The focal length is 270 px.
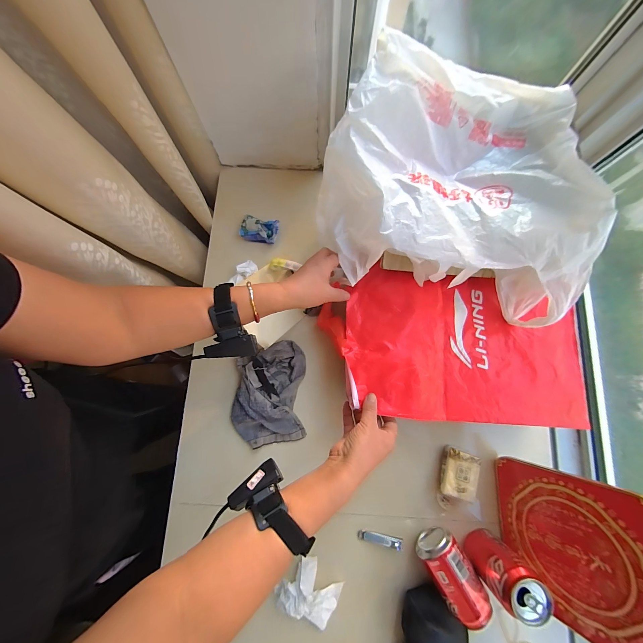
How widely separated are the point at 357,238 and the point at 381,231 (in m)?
0.049

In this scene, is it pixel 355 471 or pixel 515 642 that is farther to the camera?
pixel 515 642

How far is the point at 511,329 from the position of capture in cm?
46.2

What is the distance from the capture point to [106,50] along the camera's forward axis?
0.938ft

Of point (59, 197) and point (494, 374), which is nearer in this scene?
point (59, 197)

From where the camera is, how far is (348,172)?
0.394 m

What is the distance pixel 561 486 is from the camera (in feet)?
1.303

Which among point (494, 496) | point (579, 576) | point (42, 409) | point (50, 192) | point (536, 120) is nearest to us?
point (42, 409)

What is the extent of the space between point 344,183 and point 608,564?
0.617 metres

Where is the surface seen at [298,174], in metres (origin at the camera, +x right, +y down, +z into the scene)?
(-0.052, -0.330, 0.607)

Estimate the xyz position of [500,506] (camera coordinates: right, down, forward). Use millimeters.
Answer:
(316, 327, 478)

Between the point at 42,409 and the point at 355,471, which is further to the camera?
the point at 355,471

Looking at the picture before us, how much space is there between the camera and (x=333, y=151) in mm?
391

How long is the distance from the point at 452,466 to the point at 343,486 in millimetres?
248

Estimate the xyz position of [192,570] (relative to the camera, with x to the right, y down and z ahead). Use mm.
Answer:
(-124, 239, 260)

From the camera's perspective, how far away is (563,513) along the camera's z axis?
0.392m

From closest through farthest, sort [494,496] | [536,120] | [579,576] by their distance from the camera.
1. [579,576]
2. [536,120]
3. [494,496]

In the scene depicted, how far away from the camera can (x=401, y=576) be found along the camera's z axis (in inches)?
17.62

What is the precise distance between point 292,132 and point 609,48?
50.0 cm

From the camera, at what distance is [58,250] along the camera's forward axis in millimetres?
291

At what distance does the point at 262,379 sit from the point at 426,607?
43.5 cm

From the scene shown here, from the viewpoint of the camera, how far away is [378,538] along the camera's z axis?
45.8 centimetres

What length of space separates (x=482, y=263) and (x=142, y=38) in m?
0.558
